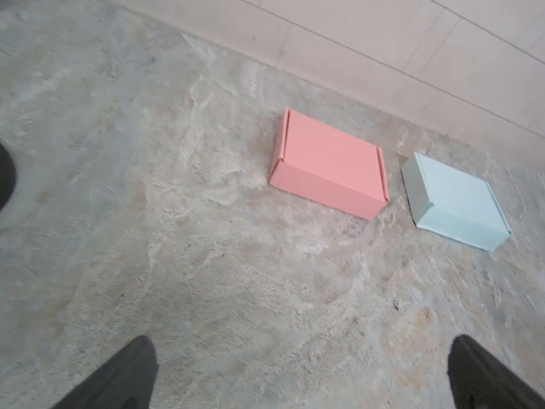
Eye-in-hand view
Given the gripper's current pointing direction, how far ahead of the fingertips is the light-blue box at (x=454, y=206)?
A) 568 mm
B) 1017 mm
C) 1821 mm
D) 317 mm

D

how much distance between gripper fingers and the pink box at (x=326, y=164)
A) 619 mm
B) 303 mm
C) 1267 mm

B

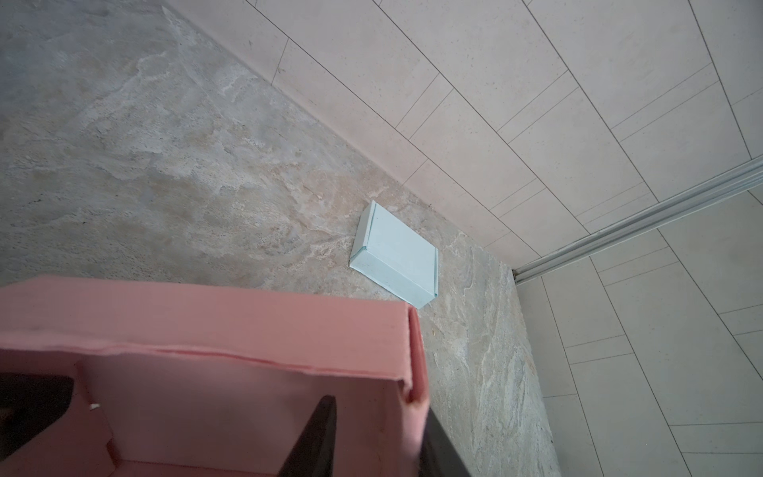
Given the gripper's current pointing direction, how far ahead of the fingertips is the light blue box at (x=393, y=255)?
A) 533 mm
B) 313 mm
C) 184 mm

B

